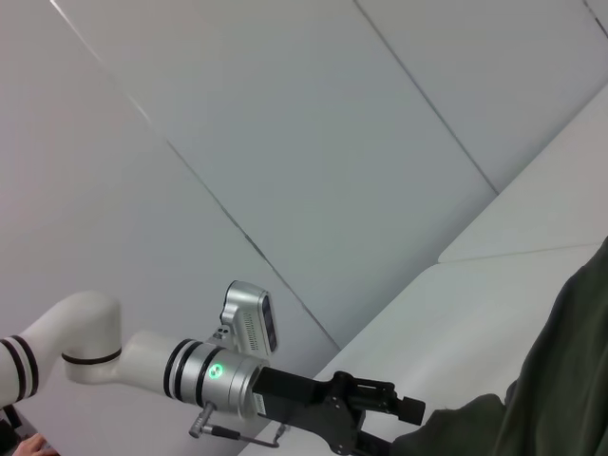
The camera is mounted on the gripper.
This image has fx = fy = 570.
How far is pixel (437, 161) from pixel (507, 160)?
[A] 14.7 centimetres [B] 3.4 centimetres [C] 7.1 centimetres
[A] 14.7 centimetres
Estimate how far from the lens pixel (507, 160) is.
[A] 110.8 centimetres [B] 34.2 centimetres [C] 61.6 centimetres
[A] 110.8 centimetres
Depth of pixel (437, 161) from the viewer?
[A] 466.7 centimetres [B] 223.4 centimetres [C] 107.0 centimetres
[C] 107.0 centimetres
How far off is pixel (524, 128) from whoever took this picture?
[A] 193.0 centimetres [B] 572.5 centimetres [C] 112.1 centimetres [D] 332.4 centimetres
[C] 112.1 centimetres
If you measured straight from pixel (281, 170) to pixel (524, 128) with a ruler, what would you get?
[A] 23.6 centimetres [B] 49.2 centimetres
[B] 49.2 centimetres
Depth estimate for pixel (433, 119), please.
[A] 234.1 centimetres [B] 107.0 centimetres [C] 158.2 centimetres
[B] 107.0 centimetres
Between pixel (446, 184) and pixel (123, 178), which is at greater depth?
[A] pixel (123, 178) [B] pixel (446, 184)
[B] pixel (446, 184)
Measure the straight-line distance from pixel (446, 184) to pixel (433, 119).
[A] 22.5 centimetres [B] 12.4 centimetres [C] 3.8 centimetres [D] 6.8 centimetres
[B] 12.4 centimetres
